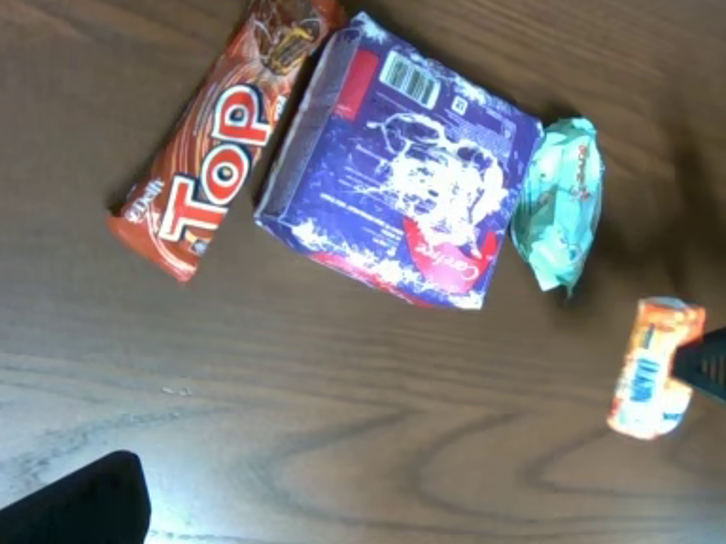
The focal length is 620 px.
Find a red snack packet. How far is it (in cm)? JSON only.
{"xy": [165, 221], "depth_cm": 30.2}
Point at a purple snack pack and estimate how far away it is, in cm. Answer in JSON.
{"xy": [397, 176], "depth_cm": 31.7}
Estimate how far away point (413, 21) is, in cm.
38.0
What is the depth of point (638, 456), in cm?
48.2
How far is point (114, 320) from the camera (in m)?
0.313
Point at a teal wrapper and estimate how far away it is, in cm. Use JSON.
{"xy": [556, 216], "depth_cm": 38.2}
